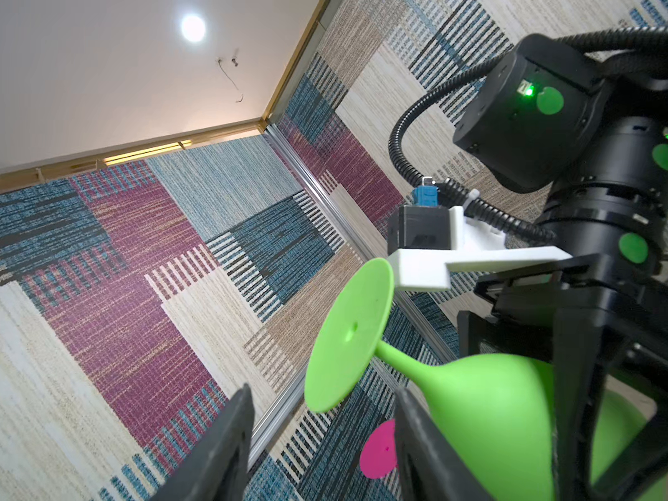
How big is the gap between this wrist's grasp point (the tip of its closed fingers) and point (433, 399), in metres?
0.070

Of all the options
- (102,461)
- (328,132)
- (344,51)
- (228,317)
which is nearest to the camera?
(102,461)

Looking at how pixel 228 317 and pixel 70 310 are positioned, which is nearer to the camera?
pixel 70 310

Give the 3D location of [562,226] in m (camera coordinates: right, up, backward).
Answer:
(0.136, 0.013, -0.173)

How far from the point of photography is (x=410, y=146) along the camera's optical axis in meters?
0.720

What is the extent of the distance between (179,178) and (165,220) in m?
0.114

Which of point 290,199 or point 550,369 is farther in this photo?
point 290,199

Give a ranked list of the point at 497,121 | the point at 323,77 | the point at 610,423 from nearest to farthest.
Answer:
the point at 610,423 < the point at 497,121 < the point at 323,77

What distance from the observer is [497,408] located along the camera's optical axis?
12.9cm

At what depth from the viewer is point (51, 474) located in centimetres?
35.4

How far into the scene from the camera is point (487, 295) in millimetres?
218

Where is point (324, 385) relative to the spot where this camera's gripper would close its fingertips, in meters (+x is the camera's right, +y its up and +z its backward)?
(0.000, -0.012, -0.041)

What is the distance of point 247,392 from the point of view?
88mm

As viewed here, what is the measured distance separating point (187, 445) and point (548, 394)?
524 mm

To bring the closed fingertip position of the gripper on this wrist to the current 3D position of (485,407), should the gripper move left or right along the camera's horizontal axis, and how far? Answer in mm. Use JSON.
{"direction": "right", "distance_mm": 72}

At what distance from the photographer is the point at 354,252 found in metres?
0.920

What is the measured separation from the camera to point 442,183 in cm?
17.7

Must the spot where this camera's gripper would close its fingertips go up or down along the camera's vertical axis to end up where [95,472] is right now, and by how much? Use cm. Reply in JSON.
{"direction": "down", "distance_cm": 23.8}

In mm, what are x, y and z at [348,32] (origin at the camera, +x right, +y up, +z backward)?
(34, 493, -667)

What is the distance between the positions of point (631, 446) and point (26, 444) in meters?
0.584

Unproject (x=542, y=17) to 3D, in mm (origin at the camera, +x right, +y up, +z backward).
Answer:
(376, 392, -510)

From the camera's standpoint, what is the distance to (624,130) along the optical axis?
173mm

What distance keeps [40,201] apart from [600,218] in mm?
709

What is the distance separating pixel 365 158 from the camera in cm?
79.4

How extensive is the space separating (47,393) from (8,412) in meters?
0.037

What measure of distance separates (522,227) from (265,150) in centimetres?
82.6
